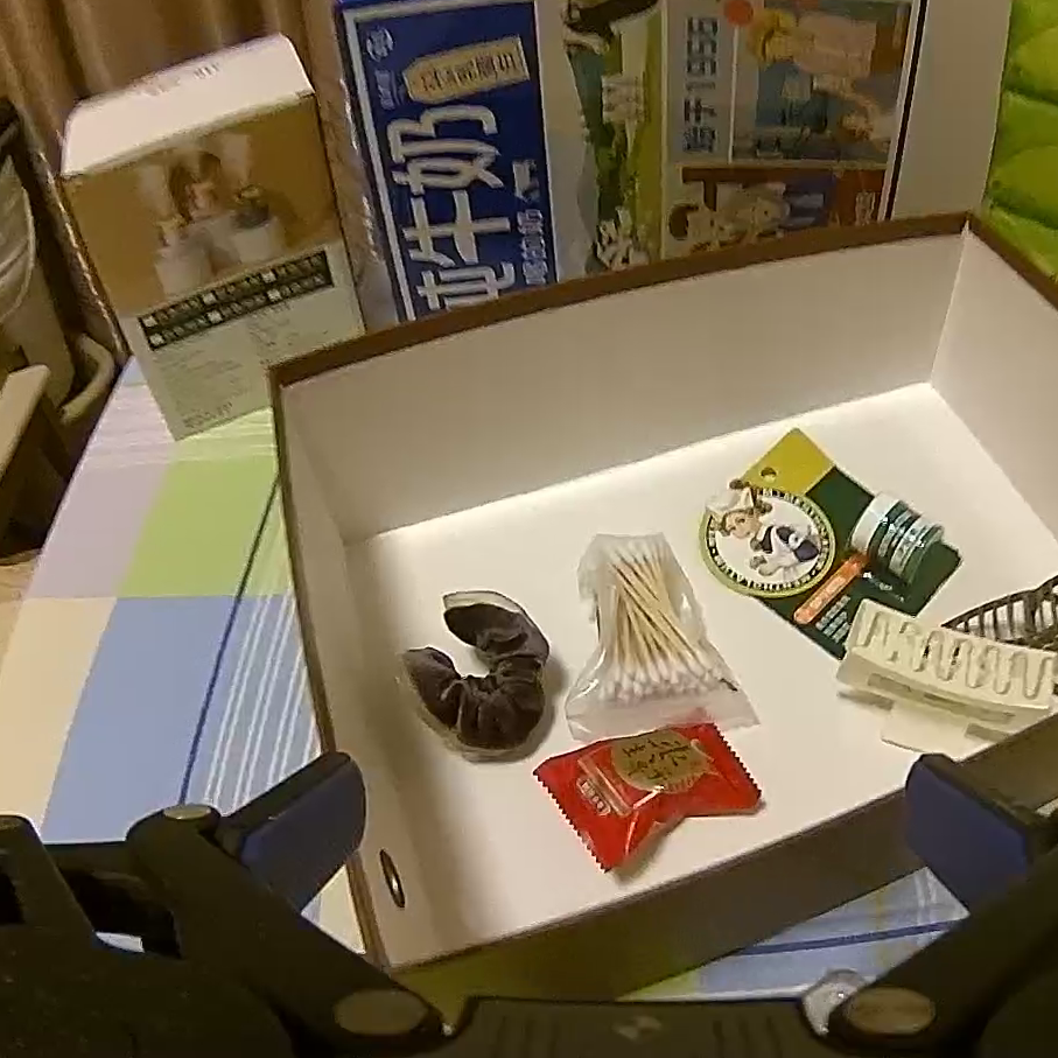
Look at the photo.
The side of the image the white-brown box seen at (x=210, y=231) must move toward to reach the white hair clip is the right.
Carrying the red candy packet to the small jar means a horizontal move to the right in the frame.
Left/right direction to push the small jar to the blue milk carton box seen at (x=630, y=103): left.
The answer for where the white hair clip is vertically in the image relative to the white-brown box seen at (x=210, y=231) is down.
